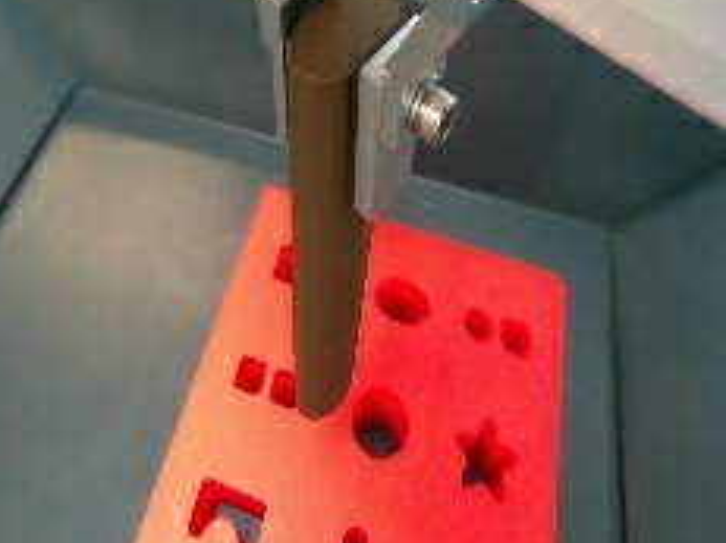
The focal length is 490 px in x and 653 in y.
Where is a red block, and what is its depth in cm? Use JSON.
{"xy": [416, 519], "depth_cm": 28.6}
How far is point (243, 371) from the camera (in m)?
0.335
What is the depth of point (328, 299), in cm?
16.8
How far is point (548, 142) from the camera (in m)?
0.407
